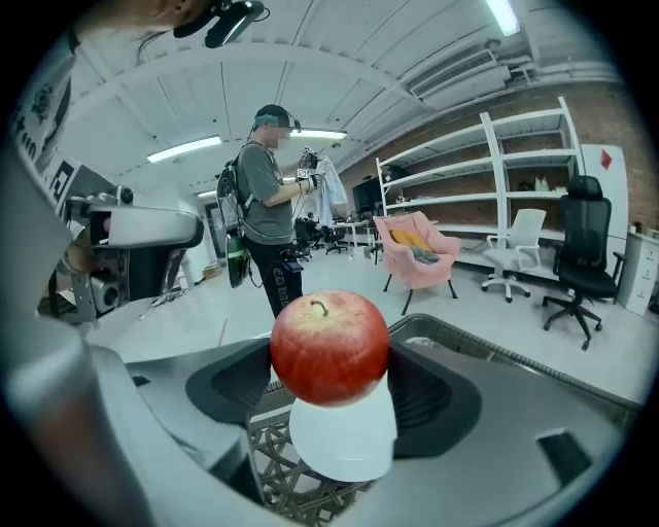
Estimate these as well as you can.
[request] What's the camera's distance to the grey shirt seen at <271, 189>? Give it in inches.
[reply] 28.3 in
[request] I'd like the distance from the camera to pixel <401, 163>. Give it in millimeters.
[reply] 2377 mm
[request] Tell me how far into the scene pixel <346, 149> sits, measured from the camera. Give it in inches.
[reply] 136.8 in
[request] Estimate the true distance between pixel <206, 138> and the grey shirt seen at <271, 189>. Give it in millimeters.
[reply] 2017 mm
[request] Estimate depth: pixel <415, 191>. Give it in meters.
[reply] 2.563 m
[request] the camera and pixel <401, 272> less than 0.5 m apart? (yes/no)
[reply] no
